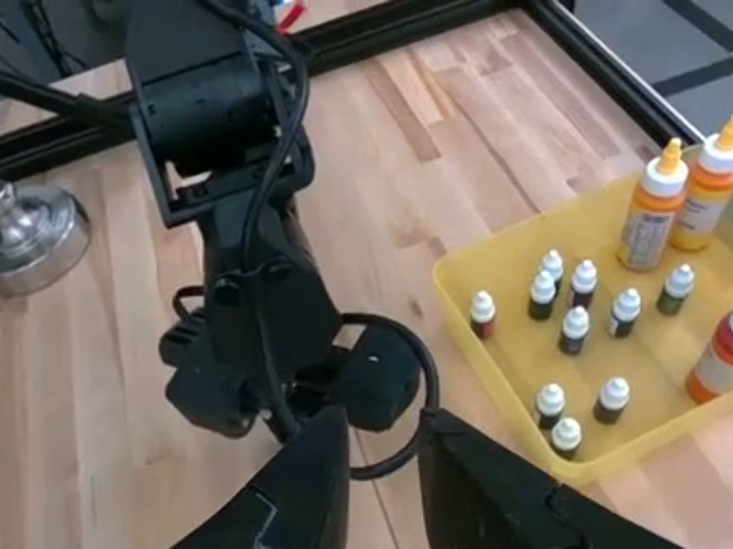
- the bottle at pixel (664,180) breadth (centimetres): 3.4
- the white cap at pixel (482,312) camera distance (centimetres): 47.0
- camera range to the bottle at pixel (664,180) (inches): 17.0
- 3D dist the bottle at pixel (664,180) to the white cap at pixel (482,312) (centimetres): 15.6
